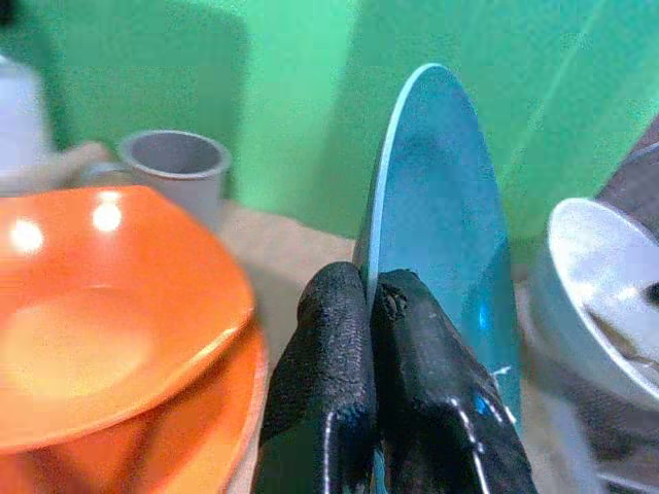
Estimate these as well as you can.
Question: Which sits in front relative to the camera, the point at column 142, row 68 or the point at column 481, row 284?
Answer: the point at column 481, row 284

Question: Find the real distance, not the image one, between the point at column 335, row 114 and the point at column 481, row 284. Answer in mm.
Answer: 217 millimeters

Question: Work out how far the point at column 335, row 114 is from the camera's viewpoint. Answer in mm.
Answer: 392 millimeters

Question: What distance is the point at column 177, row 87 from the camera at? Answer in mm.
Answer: 396 millimeters

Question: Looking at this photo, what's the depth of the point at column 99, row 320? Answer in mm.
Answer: 289 millimeters

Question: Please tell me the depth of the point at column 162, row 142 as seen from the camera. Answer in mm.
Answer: 378 millimeters

